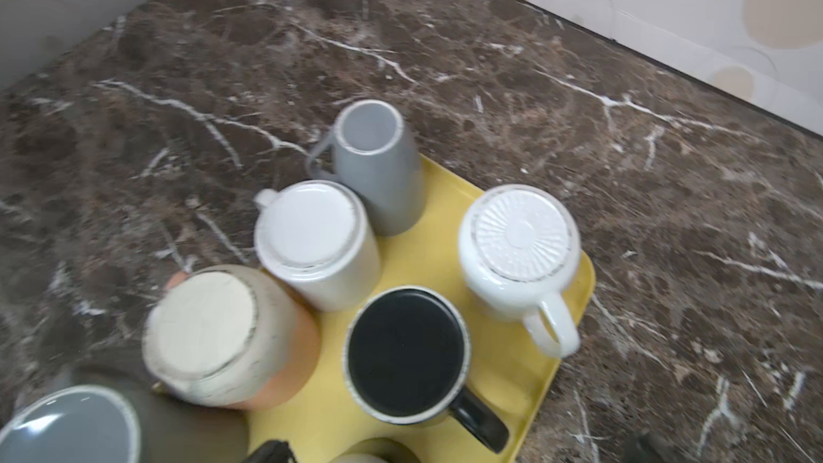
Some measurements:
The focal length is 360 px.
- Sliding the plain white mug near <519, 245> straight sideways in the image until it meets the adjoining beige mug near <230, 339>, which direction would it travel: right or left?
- left
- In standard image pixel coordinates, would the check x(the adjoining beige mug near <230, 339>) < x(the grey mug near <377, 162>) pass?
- yes
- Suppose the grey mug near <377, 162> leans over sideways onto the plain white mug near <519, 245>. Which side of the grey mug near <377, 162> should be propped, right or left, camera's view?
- right
